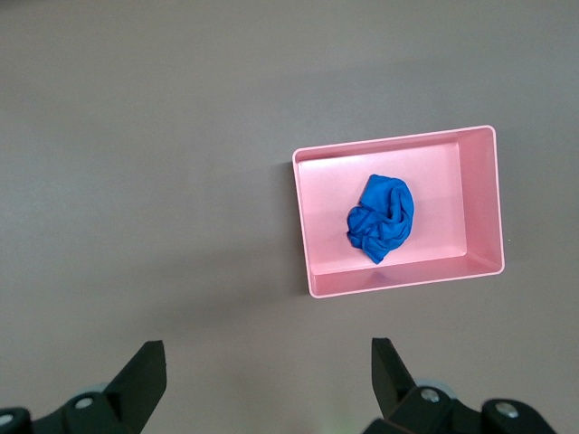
**How far from the camera would you say the pink bin located at column 447, row 167 is? A rough figure will do. Reply in plain English.**
It's about 646 millimetres away.

**50 millimetres wide hole, the deep blue cloth wad located at column 381, row 221 pass or not
Write 1 for yes and 0 for no.**
0

